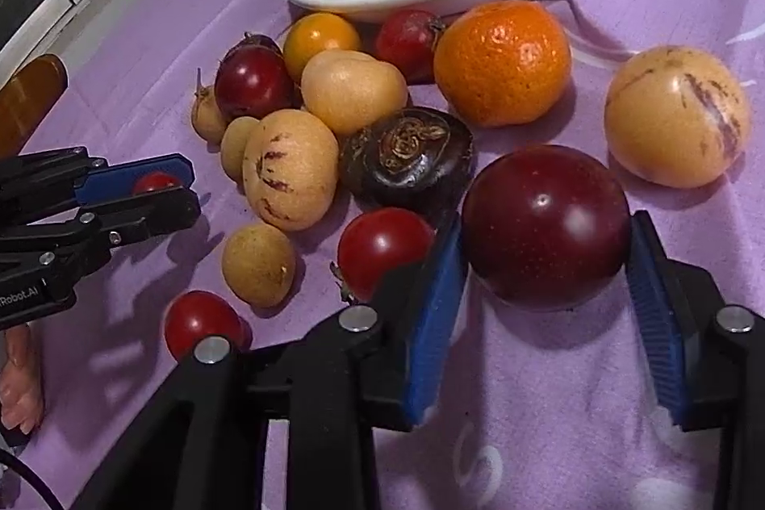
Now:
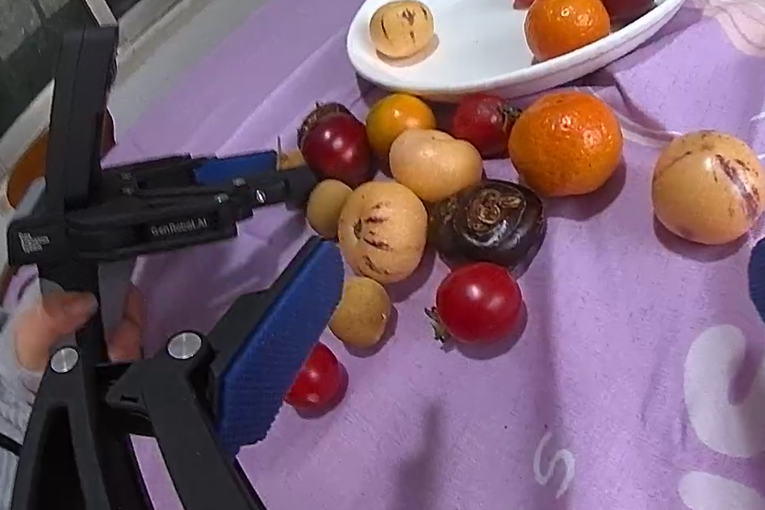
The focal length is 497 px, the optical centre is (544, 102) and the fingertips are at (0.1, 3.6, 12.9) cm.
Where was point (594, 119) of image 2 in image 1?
[533, 29]
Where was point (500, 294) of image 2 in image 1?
[410, 245]
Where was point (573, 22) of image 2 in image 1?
out of view
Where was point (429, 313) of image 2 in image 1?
[331, 267]
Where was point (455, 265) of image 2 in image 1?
[367, 209]
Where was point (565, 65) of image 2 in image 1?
out of view
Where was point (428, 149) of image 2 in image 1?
[341, 71]
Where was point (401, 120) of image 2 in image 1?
[319, 42]
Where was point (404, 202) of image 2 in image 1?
[308, 134]
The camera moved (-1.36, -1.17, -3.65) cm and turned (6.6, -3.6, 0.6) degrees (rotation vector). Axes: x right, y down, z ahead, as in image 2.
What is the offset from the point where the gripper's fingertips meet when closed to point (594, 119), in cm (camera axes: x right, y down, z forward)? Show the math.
Same point in image 1: (533, 29)
Lens distortion: small
With the camera's turn undone = (533, 29) rotated by (-6.6, 3.6, -0.6) degrees = (564, 87)
Shift in y = 87 - 119 = -32 px
Pixels from centre = 87 - 102 = -15 px
Depth = (focal length · move down - pixels from centre · move ahead) / shift = (497 · (-1.17) - (-15) · (-3.65)) / (-32) = (-581.49 - 54.75) / (-32) = -636.24 / (-32) = 19.9 cm
Right of the camera = (x - centre x) · depth / focal length = (594 - 544) · 19.9 / 497 = 2.0 cm
Down from the camera = (y - centre y) · depth / focal length = (119 - 102) · 19.9 / 497 = 0.7 cm
Offset = (right, down, depth) - fingertips = (2.0, 0.7, 19.9) - (0.1, 3.6, 12.9) = (1.9, -2.9, 7.0) cm
Between the fingers? no
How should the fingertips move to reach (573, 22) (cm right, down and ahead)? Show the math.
Same point in image 1: out of view, so can't triangulate
Depth by eye ≈ 25.9 cm
Right of the camera = (x - centre x) · depth / focal length = (573 - 544) · 25.9 / 497 = 1.5 cm
Down from the camera = (y - centre y) · depth / focal length = (22 - 102) · 25.9 / 497 = -4.2 cm
Offset = (right, down, depth) - fingertips = (1.5, -4.2, 25.9) - (0.1, 3.6, 12.9) = (1.4, -7.8, 13.0) cm
Between the fingers? no
